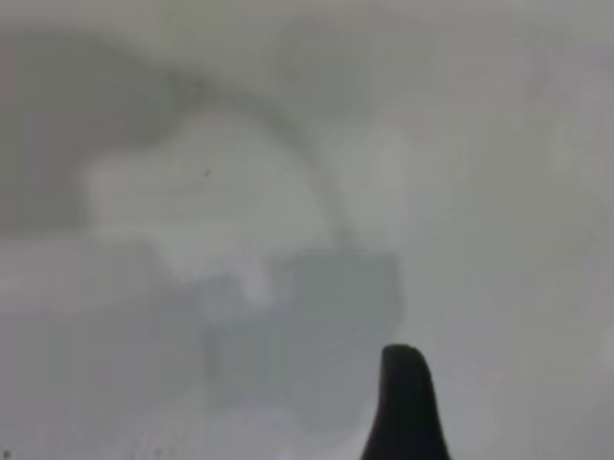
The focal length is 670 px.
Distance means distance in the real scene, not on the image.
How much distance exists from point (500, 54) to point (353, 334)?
0.09m

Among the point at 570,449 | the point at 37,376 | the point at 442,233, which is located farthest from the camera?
the point at 570,449

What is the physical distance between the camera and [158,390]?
16.6 centimetres

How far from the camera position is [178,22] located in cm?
15.6

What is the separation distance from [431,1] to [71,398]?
0.451ft

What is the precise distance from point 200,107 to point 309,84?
0.03 m

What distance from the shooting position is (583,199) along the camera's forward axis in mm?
221

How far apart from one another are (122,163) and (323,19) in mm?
63

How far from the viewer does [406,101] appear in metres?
0.19

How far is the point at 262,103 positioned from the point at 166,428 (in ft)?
0.28

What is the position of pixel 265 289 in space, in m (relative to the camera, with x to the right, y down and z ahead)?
(-0.011, 0.016, 0.174)

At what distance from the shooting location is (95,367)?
0.521 ft

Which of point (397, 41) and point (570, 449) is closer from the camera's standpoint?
point (397, 41)

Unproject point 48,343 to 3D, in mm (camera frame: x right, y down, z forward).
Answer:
(-59, 26, 154)

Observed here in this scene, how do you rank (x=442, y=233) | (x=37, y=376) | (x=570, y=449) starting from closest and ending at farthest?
(x=37, y=376) → (x=442, y=233) → (x=570, y=449)

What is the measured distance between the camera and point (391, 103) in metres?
0.18

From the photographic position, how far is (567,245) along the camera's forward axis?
220 millimetres

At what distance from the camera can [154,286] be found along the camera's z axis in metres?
0.16

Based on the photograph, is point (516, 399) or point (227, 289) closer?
point (227, 289)

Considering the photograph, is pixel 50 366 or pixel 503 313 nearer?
pixel 50 366

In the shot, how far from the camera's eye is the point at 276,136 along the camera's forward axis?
0.17 metres

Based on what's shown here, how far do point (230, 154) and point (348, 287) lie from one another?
50 mm

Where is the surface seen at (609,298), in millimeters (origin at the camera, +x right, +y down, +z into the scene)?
(104, 24, 233)
